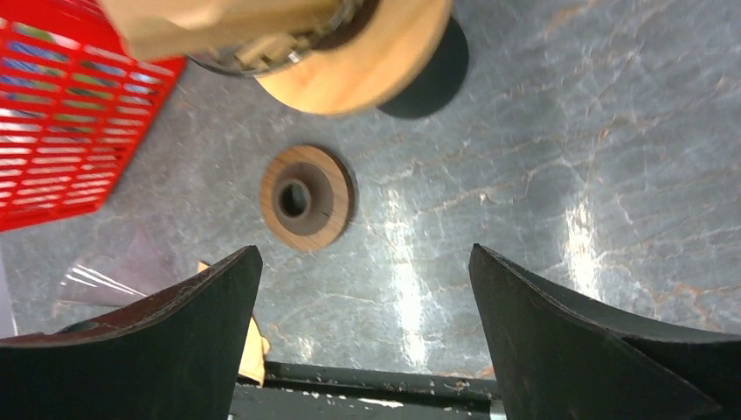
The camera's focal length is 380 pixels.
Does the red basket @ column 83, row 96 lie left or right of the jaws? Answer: left
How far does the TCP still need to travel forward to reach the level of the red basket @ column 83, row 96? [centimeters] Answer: 22.4 cm
